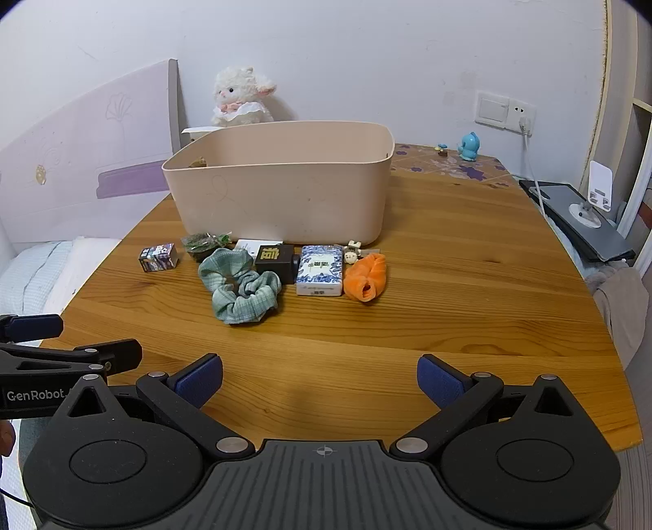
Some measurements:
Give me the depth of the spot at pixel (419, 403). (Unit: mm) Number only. 235
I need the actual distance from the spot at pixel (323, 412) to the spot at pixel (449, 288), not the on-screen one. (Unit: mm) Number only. 200
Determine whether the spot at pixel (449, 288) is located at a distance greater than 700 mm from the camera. Nope.
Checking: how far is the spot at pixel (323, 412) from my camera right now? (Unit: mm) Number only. 234
